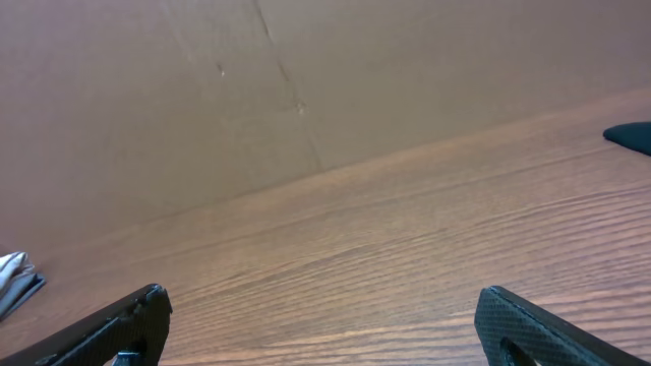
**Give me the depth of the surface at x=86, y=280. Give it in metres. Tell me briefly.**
The depth is 0.583 m.

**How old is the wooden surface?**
Can't tell from the photo

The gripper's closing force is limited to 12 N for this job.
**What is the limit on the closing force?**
12 N

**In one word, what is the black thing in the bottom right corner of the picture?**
Gripper

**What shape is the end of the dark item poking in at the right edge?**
A rounded point

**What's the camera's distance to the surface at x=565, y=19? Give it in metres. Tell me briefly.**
Maybe 0.497 m.

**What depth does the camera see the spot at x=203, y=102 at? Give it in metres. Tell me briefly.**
0.594 m, roughly.

